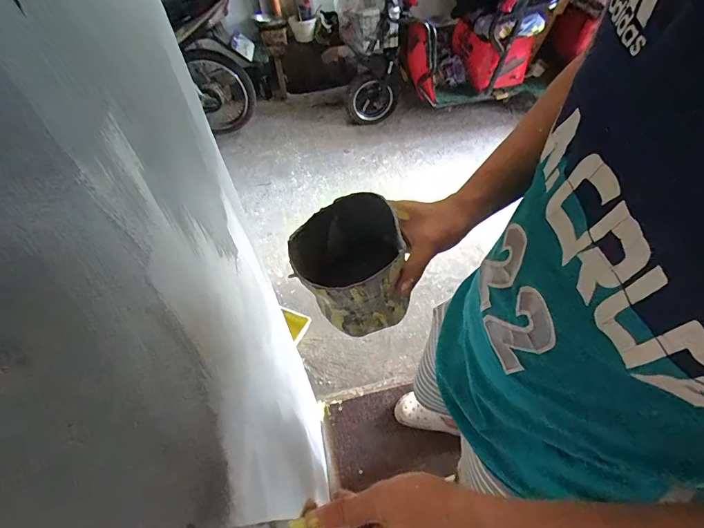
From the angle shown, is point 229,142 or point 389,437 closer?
point 389,437

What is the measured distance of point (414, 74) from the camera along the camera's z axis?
2223 mm

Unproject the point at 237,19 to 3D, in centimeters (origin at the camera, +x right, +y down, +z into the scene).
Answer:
(-64.2, -137.0, 216.8)

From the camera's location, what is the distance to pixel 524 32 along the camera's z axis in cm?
213.5

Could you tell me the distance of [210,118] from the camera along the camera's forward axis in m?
2.513

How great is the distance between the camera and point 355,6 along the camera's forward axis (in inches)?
82.66

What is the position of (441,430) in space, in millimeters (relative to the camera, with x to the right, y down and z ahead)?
(284, 525, 1225)

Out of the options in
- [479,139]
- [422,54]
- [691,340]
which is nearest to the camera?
[691,340]

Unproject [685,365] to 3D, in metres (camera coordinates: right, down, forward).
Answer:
(0.179, 0.055, 0.208)

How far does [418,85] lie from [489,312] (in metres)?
2.161

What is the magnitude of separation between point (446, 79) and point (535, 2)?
55.6 cm

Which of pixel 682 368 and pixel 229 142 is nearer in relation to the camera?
pixel 682 368

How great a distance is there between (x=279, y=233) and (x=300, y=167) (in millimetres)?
519

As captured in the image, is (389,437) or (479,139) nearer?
(389,437)

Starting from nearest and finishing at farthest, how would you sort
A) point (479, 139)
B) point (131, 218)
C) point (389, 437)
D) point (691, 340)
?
point (691, 340), point (131, 218), point (389, 437), point (479, 139)

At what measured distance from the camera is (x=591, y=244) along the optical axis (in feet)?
0.821

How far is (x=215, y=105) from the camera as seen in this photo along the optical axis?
2499 millimetres

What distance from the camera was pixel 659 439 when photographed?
0.271 meters

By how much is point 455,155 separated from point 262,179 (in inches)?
47.34

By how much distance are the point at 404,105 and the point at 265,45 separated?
99.3 cm

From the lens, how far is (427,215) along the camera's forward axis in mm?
367

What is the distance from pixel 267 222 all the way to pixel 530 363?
1.979 m

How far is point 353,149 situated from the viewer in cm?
254.9
